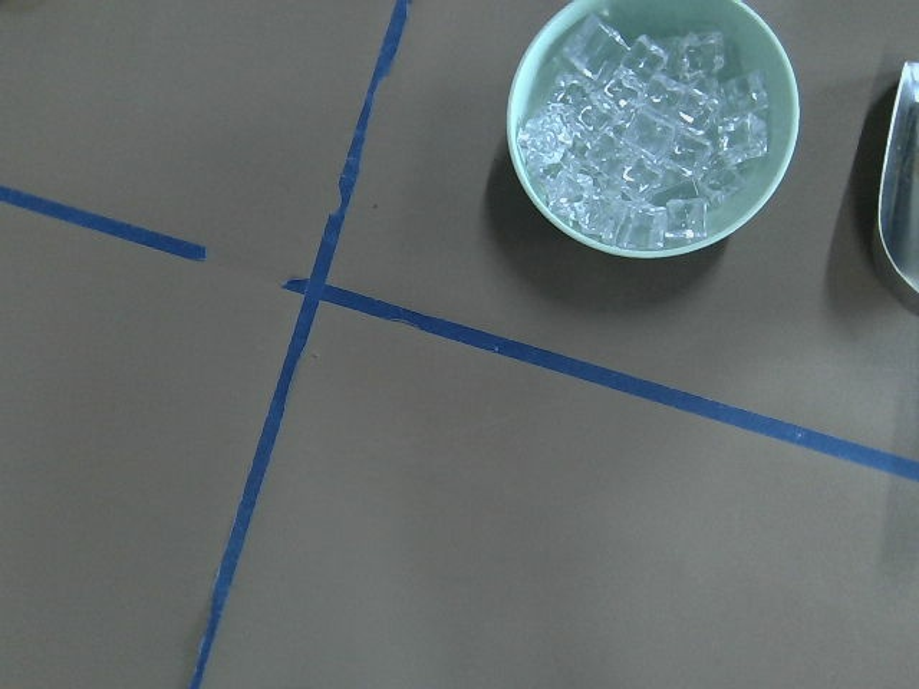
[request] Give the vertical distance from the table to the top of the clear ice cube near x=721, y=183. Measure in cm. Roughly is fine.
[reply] Its top is 4 cm up.
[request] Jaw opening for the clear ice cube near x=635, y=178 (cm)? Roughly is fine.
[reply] About 2 cm across.
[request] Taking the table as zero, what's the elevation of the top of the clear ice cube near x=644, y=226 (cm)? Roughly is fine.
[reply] It reaches 4 cm.
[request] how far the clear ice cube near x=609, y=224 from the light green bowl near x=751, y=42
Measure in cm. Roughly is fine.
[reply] Estimated: 11 cm.
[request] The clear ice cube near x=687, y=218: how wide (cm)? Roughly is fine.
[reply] Just about 2 cm.
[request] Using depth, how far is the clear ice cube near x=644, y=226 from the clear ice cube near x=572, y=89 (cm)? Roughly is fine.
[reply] That's roughly 8 cm.
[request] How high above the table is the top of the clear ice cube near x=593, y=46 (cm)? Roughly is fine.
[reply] Its top is 4 cm up.
